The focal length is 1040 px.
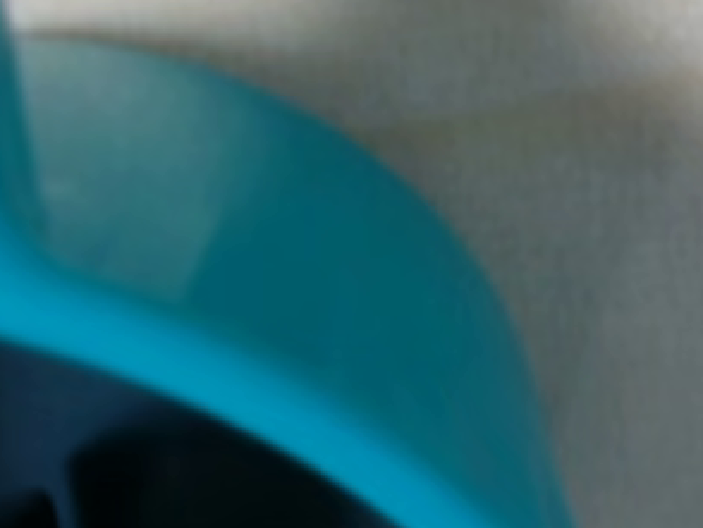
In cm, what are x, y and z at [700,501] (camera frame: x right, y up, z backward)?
(4.6, -3.1, -13.4)

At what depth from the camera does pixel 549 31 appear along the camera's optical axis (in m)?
0.113

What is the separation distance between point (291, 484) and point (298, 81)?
49 mm

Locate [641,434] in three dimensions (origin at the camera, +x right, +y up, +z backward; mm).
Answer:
(37, -22, -131)

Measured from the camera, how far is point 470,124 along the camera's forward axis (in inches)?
4.60

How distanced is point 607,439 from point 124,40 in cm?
7.5

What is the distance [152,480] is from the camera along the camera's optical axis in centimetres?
13.0

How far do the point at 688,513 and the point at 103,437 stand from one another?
0.075 m

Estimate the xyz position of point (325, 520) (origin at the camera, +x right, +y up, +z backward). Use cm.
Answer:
(-0.3, -3.2, -13.3)

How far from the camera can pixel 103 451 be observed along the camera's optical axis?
12.9cm

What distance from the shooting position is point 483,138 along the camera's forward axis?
0.117m

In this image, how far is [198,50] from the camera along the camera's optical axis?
115mm

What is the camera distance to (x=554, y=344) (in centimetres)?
12.7

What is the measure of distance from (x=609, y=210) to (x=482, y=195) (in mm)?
15

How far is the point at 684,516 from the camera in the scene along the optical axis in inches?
5.33

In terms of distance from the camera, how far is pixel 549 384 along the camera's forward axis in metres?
0.129
